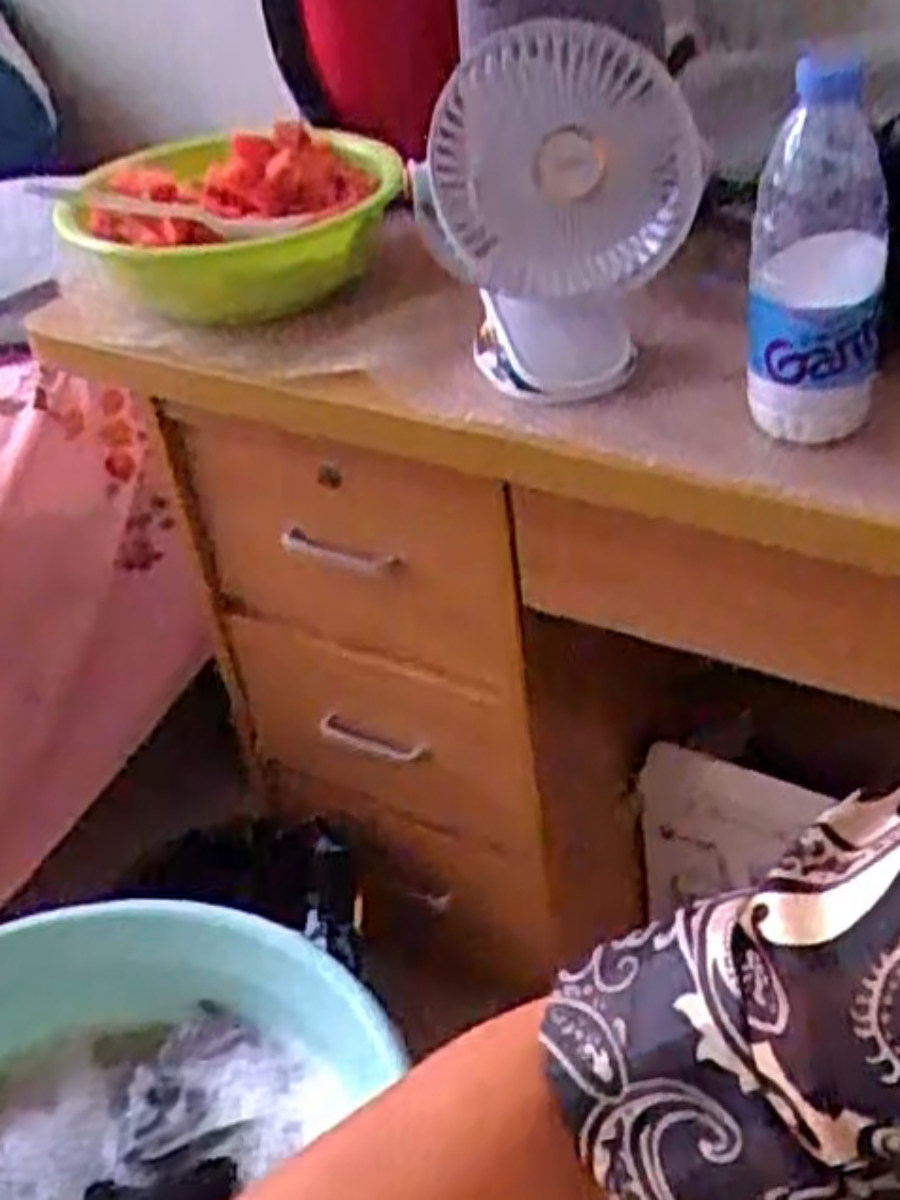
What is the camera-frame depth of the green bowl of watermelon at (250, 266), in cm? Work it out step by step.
Opposite edges: (54, 207), (394, 200)
True size parallel to the image plane ≈ 25.7 cm
Size in the image = √((394 - 54)² + (207 - 200)²) = 340 px
Focal length ≈ 1290 px
Distance = focal length × true size / size in the image = 1290 × 25.7 / 340 = 97.5 cm
